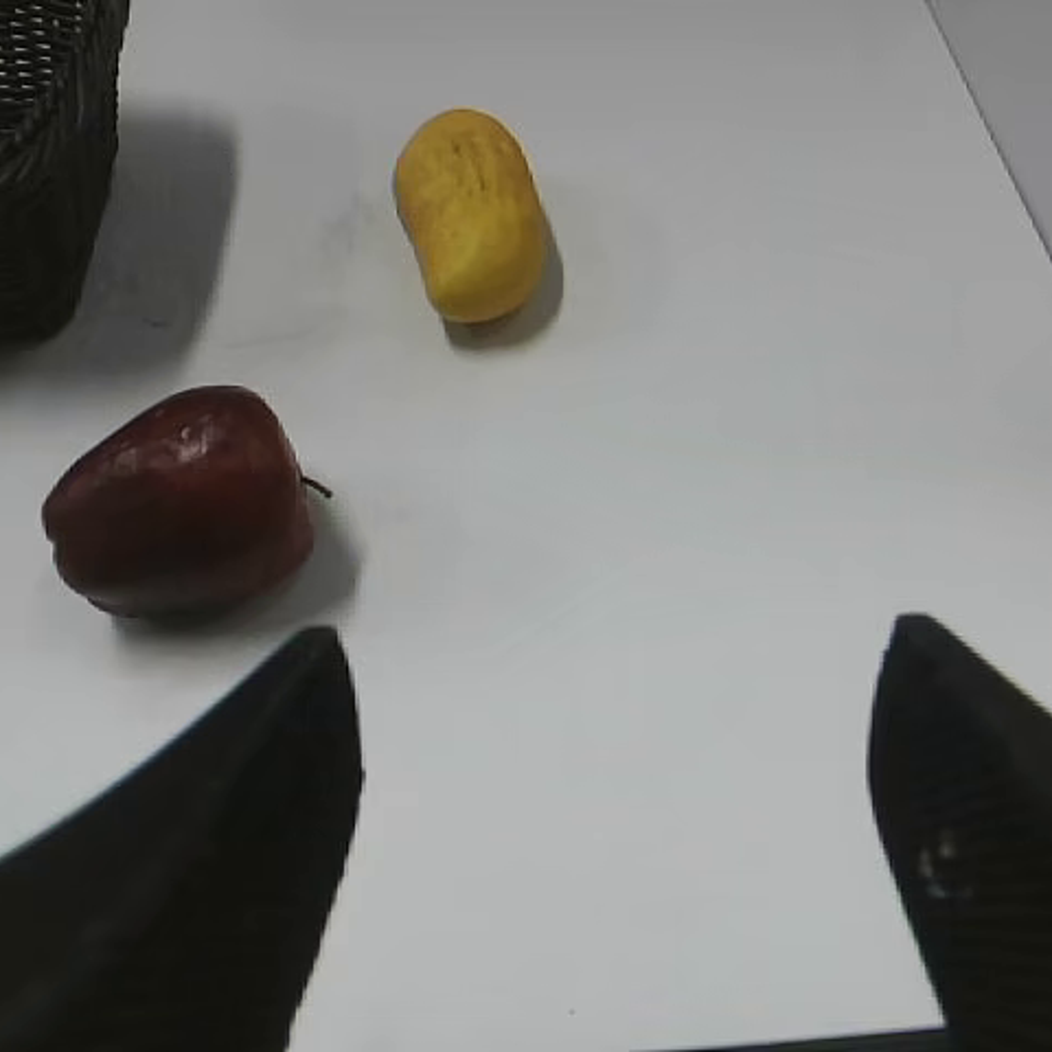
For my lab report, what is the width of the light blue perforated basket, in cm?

Not found

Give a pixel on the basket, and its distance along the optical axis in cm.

(16, 154), 37.3 centimeters

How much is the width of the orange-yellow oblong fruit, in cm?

5.6

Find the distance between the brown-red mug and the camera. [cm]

No brown-red mug visible

